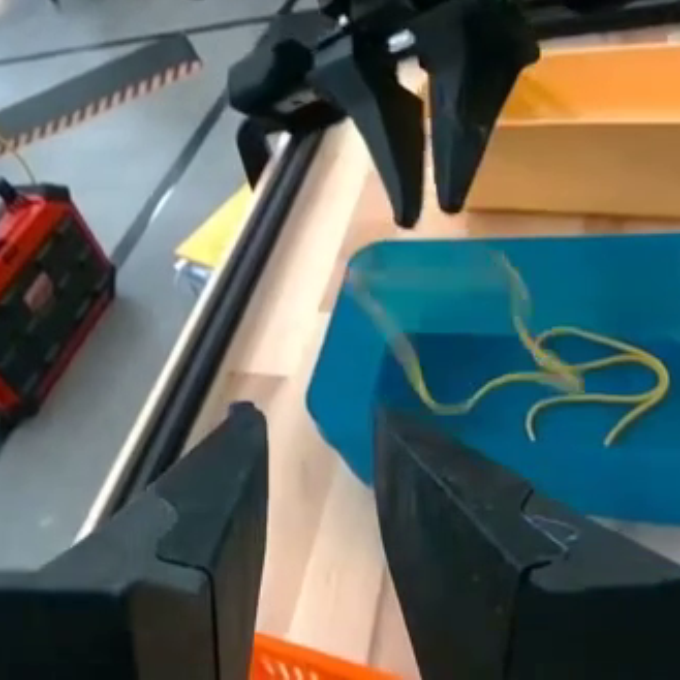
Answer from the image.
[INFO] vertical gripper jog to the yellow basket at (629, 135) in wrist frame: up: 23 mm
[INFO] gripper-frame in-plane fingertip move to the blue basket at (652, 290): right: 188 mm and down: 49 mm
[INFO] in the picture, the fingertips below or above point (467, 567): above
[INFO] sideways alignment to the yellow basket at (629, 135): right: 193 mm
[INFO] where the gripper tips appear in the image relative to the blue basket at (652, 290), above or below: below
